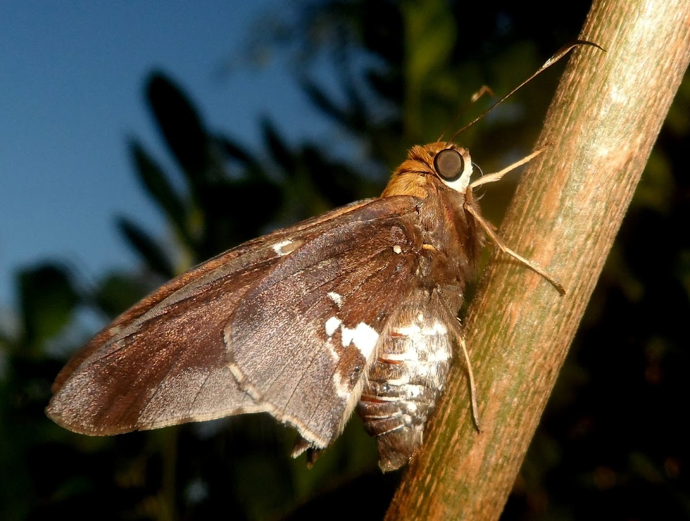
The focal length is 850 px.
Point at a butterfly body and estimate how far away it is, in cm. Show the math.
Location: (299, 325)
Edge pixels: (54, 418), (482, 242)
Size in pixels = √((482 − 54)² + (418 − 242)²) = 463 px
Physical size ≈ 3.1 cm
Distance = focal length × physical size ÷ size in pixels = 850 × 3.1 ÷ 463 = 5.7 cm
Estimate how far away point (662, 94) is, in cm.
4.6
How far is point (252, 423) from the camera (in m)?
0.069
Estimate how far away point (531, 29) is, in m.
0.081
